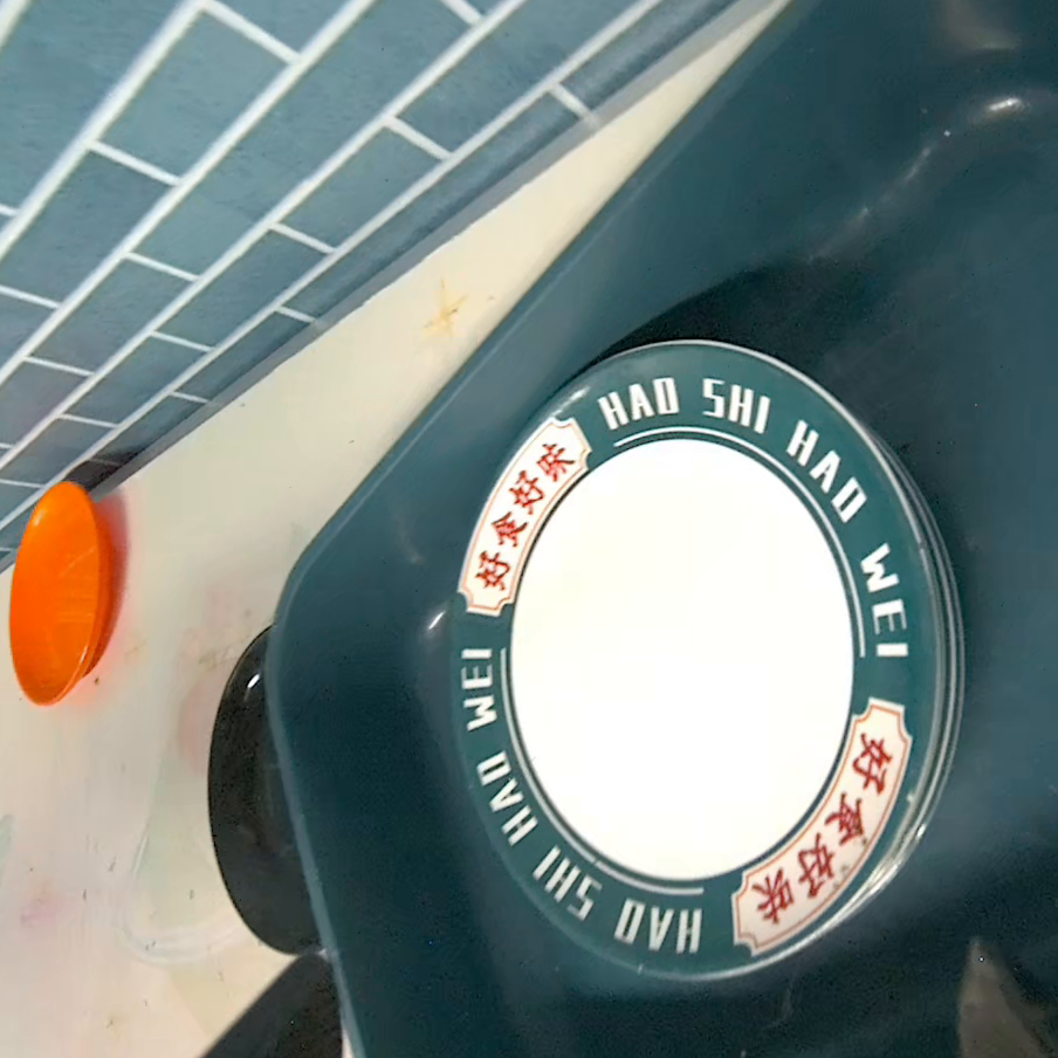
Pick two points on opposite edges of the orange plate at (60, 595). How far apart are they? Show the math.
Real size ≈ 14.9 cm
Edges: (44, 705), (84, 489)
Apparent size = √((84 - 44)² + (705 - 489)²) = 220 px
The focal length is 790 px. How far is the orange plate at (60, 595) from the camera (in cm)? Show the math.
Depth = focal length · real size / apparent size = 790 · 14.9 / 220 = 53.5 cm
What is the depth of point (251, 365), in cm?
52.6
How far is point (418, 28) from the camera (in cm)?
32.1
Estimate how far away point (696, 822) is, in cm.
24.8
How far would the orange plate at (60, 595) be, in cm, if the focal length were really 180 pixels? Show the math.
Depth = focal length · real size / apparent size = 180 · 14.9 / 220 = 12.2 cm
